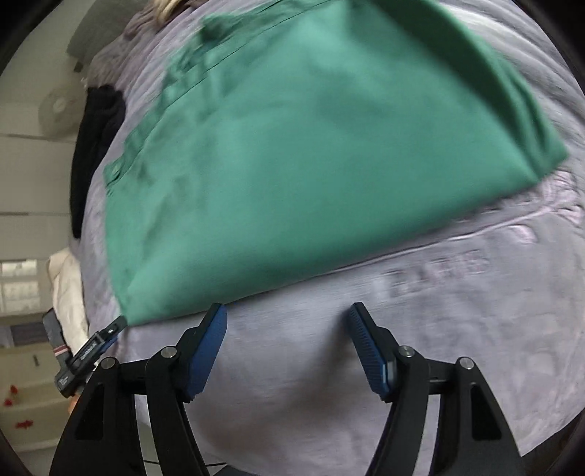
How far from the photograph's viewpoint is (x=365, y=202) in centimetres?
11.0

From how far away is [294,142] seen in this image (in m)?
0.13

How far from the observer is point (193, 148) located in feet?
0.58

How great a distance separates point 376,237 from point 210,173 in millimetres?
127

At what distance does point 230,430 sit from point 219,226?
0.21m

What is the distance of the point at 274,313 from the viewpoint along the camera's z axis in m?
0.16

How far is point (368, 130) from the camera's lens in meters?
0.11

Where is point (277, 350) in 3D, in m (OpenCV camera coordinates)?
(-0.006, 0.073, 0.154)

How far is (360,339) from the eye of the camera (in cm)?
10.2

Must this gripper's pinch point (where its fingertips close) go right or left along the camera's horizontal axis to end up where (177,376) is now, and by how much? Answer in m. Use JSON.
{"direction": "left", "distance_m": 0.041}

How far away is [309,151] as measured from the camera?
12.2 cm

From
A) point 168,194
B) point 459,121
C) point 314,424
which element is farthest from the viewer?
point 168,194

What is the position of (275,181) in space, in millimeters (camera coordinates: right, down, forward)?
(-6, -42, 131)

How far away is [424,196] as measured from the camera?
97 mm

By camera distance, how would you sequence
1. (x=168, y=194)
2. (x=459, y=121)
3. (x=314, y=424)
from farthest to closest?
(x=168, y=194) → (x=314, y=424) → (x=459, y=121)

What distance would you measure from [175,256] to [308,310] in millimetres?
117

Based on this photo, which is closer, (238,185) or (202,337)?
(202,337)

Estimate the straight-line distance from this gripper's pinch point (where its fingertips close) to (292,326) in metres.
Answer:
0.03

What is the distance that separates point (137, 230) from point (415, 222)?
27.2 cm

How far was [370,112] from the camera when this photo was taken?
0.341ft

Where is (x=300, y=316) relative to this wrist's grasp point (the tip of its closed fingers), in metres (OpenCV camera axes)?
(0.009, 0.009, 0.022)

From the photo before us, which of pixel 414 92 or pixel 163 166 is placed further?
pixel 163 166

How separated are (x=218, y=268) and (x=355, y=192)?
0.340 feet

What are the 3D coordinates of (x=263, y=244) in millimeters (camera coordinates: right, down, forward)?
(-13, -4, 134)

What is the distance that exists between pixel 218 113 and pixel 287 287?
15.5 centimetres

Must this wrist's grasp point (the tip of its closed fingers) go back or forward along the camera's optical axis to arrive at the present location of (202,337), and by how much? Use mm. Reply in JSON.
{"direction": "back", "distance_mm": 37}
